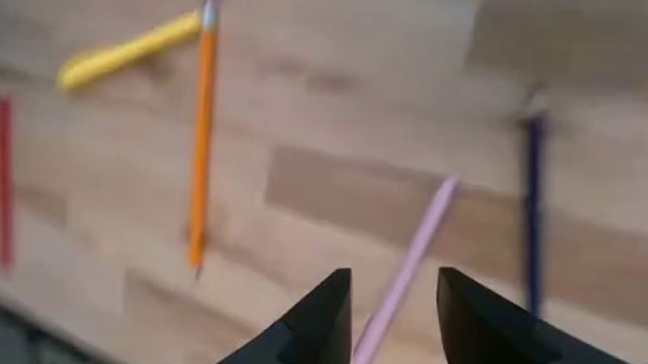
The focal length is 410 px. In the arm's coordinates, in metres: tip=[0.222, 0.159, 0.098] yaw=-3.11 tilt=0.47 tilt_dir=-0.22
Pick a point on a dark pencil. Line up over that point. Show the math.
Dark pencil: at (532, 202)
Where the gripper would land: (480, 202)
Error right in the picture ~ 0.025 m
Error up in the picture ~ 0.002 m
Picture right, in the arm's axes = (cos(yaw), sin(yaw)) = (cos(-3.11), sin(-3.11)) = (-1.000, -0.032)
Picture up, in the arm's axes = (-sin(yaw), cos(yaw)) = (0.032, -1.000)
Move = error right * picture right + error up * picture up = 0.025 * (-1.000, -0.032) + 0.002 * (0.032, -1.000) = (-0.025, -0.003) m
Goal = tip + move = (0.222, 0.159) + (-0.025, -0.003) = (0.197, 0.156) m
Distance to move = sqrt((-0.025)**2 + (-0.003)**2) = 0.025 m
Lined up before the move (within 0.02 m)? 0.025 >= 0.02, so no
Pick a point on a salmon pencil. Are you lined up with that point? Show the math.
Salmon pencil: at (408, 271)
Where the gripper would land: (480, 202)
Error right in the picture ~ -0.035 m
Error up in the picture ~ -0.041 m
Picture right, in the arm's axes = (cos(yaw), sin(yaw)) = (cos(-3.11), sin(-3.11)) = (-1.000, -0.032)
Picture up, in the arm's axes = (-sin(yaw), cos(yaw)) = (0.032, -1.000)
Move = error right * picture right + error up * picture up = -0.035 * (-1.000, -0.032) + (-0.041) * (0.032, -1.000) = (0.034, 0.042) m
Goal = tip + move = (0.222, 0.159) + (0.034, 0.042) = (0.256, 0.201) m
Distance to move = sqrt(0.034**2 + 0.042**2) = 0.054 m
Lined up (within 0.02 m)? 0.054 >= 0.02, so no
